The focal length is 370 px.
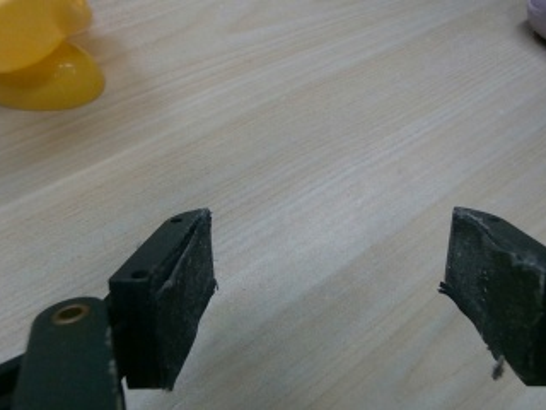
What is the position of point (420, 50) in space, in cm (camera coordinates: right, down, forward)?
(8.2, -8.6, 19.9)

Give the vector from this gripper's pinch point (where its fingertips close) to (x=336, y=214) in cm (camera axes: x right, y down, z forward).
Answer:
(0.7, -0.4, 3.3)

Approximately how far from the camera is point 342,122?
17.0cm

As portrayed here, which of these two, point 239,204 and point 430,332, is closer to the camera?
point 430,332

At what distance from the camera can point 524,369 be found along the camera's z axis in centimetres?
6.7

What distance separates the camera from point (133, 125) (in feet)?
0.54

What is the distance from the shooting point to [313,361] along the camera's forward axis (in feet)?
0.39

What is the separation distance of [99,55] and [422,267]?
17.6 centimetres

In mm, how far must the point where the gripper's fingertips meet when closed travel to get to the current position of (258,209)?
41

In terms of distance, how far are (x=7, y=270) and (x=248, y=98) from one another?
0.11 metres

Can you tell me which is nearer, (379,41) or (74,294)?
(74,294)

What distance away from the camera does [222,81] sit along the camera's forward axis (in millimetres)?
180

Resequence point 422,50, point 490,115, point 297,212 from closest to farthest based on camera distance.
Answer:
point 297,212 < point 490,115 < point 422,50

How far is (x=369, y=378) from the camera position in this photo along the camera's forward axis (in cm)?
11.5

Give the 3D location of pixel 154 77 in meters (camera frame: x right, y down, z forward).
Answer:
(-0.055, -0.060, 0.179)

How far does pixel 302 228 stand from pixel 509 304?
0.08 metres

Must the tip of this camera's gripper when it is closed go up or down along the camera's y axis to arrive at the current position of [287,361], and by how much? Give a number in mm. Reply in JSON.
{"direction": "down", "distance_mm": 42}

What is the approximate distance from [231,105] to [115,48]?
0.07 m

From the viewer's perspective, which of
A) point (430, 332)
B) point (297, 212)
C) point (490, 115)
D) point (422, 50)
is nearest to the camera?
point (430, 332)

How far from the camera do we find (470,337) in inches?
4.81

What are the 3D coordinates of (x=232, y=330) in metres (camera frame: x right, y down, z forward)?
(-0.013, 0.041, 0.122)

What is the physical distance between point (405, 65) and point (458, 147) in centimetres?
5.7

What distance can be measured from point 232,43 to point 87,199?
0.11 metres

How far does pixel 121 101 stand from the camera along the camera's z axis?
0.17 meters

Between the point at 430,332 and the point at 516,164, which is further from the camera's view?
the point at 516,164

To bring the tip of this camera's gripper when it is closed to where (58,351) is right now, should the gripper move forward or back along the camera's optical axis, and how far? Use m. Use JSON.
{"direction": "back", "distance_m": 0.055}

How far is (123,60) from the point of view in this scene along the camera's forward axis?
18.4cm
